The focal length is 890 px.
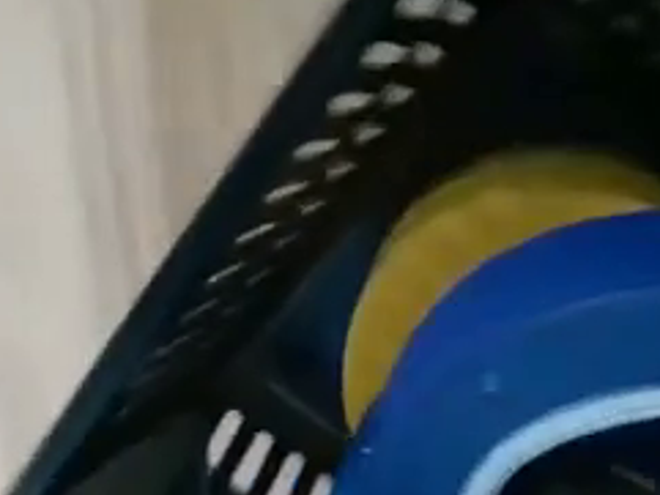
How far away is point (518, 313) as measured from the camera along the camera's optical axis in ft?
0.258

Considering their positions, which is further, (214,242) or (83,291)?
(83,291)

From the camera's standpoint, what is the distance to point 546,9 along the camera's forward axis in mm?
134

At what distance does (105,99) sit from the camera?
0.509 ft

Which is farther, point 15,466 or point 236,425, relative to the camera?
point 15,466

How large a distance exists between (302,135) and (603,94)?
2.16 inches

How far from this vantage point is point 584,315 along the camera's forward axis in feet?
0.252

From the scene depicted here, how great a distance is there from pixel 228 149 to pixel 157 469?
78 mm

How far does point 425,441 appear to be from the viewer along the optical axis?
0.260 ft

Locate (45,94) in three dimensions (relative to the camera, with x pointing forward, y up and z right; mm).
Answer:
(157, 27, -51)

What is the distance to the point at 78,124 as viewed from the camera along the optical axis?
0.517 ft

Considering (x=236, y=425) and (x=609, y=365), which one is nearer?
(x=609, y=365)

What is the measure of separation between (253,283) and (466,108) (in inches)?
1.70

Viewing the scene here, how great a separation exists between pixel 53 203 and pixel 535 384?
0.366ft

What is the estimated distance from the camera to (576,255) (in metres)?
0.085

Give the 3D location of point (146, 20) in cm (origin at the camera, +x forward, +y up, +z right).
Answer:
(15.0, 3.8, -3.1)

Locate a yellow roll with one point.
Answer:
(480, 233)

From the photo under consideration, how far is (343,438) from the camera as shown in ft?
0.534
